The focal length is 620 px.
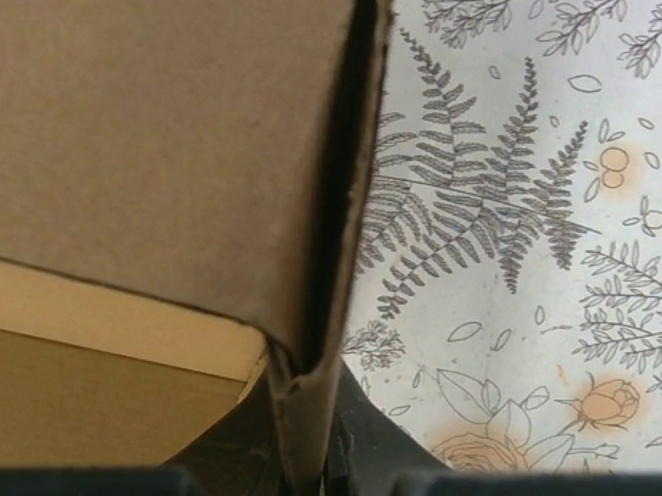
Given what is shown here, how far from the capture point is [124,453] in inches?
8.34

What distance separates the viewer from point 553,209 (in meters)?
0.215

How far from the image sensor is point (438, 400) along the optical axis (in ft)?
0.734

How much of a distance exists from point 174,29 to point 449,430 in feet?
0.619

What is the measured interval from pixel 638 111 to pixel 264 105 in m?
0.181

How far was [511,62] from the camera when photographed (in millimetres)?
214

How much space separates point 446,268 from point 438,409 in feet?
0.169

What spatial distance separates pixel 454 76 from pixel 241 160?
0.544 feet

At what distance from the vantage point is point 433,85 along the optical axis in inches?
8.55

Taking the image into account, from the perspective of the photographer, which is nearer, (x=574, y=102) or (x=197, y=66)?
(x=197, y=66)

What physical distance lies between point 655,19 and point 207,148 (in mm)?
195

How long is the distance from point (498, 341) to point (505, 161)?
0.205ft

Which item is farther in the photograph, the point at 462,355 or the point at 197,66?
the point at 462,355

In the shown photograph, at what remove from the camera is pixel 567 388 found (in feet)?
0.715

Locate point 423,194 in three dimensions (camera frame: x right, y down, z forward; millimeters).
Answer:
(32, -18, 220)

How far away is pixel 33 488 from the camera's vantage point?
0.032 m

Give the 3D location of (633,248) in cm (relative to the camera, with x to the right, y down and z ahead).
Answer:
(10.2, 0.0, 21.3)

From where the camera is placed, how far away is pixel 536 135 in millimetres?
214

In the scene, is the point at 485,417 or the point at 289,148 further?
the point at 485,417

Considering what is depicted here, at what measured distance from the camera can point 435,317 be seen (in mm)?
222

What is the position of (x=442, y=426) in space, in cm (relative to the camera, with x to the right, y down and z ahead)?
(4.1, 6.5, 22.4)
